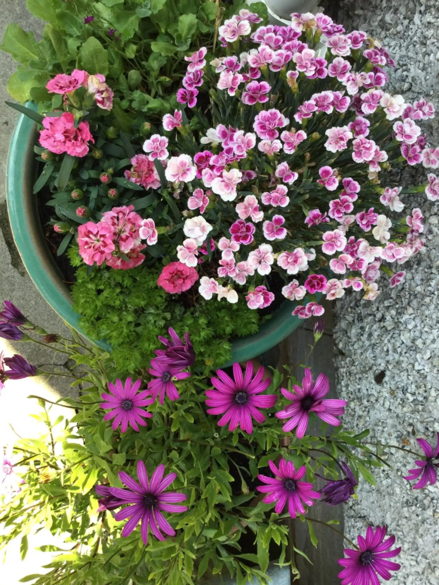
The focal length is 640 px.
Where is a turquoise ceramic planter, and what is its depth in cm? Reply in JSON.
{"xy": [53, 274], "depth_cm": 57.2}
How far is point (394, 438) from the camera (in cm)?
56.4
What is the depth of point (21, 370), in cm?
48.1
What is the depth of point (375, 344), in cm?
58.8
